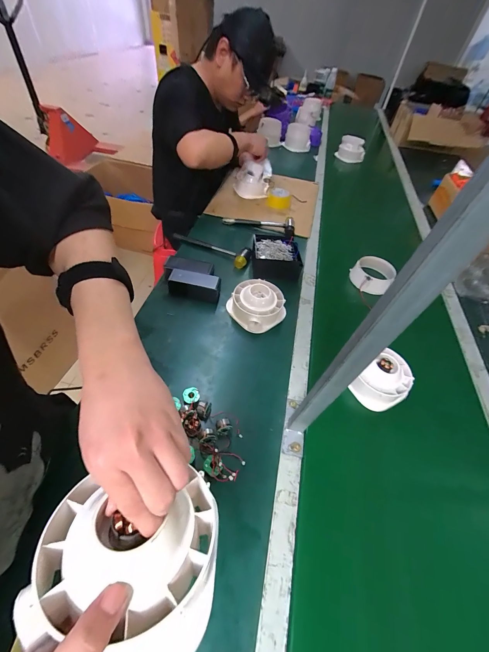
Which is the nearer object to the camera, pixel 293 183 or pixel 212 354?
pixel 212 354

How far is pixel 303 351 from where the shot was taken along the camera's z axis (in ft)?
2.136

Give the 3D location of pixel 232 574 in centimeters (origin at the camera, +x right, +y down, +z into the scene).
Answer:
(-1.7, 36.3, 39.4)

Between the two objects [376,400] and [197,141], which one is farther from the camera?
[197,141]

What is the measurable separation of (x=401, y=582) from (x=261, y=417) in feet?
1.134

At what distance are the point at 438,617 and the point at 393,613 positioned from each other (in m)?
0.067

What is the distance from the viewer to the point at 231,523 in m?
0.428

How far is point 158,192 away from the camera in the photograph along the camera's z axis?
115.2cm

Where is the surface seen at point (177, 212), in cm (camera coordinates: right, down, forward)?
(-29.3, -49.7, 117.6)

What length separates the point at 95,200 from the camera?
11.82 inches

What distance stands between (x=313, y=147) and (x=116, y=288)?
162.5 cm

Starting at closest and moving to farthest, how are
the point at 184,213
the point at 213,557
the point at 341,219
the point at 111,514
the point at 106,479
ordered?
1. the point at 106,479
2. the point at 111,514
3. the point at 213,557
4. the point at 184,213
5. the point at 341,219

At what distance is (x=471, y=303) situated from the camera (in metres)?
0.810

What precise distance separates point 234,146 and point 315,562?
107.5 centimetres

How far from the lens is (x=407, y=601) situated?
434mm

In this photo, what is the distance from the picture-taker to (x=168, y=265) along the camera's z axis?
721mm

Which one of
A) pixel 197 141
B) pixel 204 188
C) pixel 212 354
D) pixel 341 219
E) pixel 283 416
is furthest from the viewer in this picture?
pixel 341 219

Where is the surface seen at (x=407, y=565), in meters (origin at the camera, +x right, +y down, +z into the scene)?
(0.278, 0.408, 0.460)

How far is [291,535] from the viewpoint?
429 mm

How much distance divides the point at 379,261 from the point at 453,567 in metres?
0.722

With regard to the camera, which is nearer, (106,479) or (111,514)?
(106,479)

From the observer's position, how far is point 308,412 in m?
0.442

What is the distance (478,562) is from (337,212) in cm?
145.1
